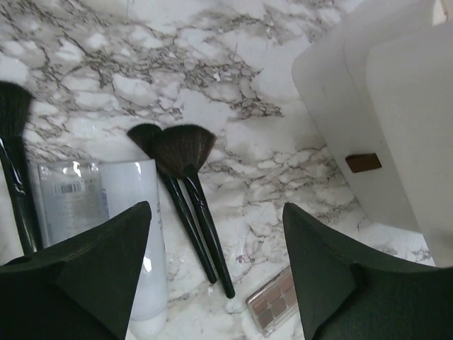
**Question:** how far is the hand from the palette at 272,304 at the finger tips
**Answer:** 0.234 meters.

**Question:** how far do I still have to push forward to be even with the black-handled fan brush at 16,98
**Answer:** 0.091 meters.

**Question:** Tell me whether the black-handled fan brush at 16,98 is left or right of the end effector.
**Answer:** Left.

